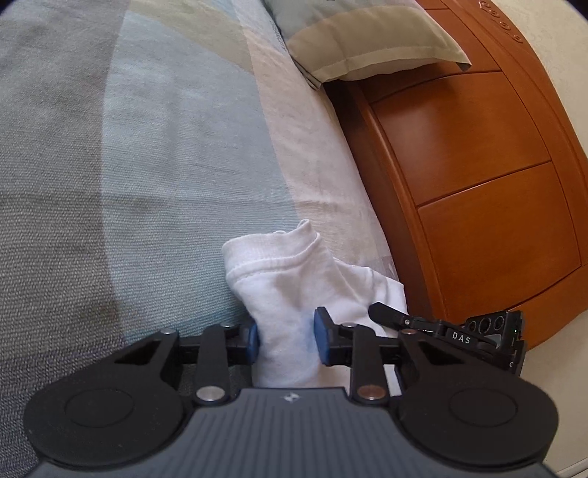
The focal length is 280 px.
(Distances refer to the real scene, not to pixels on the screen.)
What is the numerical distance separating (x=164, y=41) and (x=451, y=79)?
1.973 ft

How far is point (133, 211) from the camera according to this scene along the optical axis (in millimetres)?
113

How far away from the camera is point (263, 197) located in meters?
0.208

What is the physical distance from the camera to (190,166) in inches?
6.01

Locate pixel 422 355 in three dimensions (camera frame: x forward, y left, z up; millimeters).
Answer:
(75, -41, -33)

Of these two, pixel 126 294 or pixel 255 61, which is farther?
pixel 255 61

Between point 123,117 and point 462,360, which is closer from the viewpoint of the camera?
point 462,360

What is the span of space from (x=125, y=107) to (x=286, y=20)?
47.0 cm

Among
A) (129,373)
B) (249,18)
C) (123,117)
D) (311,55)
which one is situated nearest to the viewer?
(129,373)

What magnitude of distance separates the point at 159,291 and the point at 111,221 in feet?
0.125

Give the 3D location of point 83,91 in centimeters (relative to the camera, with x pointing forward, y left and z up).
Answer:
(9.5, 10.9, 8.3)

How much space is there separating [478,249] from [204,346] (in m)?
0.541

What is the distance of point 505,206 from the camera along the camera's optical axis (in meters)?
0.426

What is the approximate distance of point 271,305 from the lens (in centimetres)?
12.5

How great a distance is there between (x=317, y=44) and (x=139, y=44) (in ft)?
1.255

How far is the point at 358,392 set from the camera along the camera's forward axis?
2.39 inches

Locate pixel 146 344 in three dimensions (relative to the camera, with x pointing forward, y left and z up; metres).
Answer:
(0.081, 0.050, -0.033)

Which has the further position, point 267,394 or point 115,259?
point 115,259

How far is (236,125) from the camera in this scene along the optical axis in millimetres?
206

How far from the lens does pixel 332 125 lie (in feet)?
1.507

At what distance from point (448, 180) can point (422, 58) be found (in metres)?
0.251

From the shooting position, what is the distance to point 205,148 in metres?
0.168

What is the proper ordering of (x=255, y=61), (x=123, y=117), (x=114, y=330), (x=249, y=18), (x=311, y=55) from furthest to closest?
(x=311, y=55)
(x=249, y=18)
(x=255, y=61)
(x=123, y=117)
(x=114, y=330)
